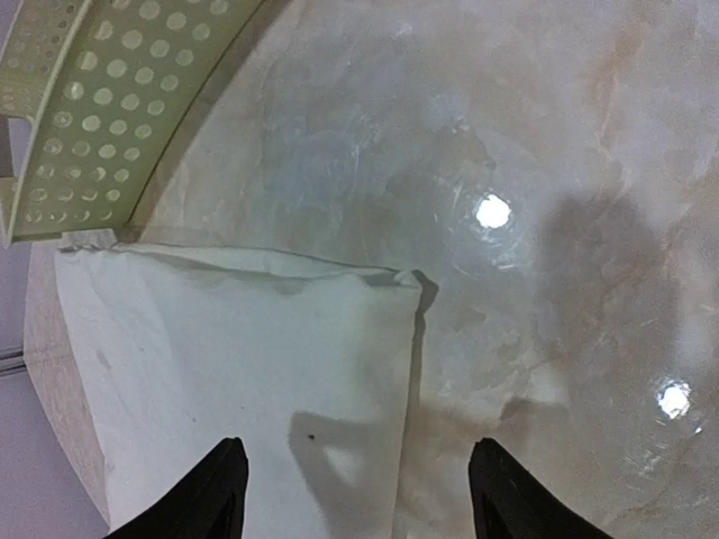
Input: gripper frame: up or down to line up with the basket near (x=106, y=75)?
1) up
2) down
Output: 1) up
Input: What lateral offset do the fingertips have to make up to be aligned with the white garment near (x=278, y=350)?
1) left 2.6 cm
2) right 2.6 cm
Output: 1) left 2.6 cm
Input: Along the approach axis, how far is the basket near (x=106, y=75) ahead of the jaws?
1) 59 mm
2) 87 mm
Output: 2) 87 mm
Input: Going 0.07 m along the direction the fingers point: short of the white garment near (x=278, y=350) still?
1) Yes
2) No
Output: 2) No
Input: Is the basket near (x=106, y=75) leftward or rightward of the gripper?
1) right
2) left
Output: 2) left
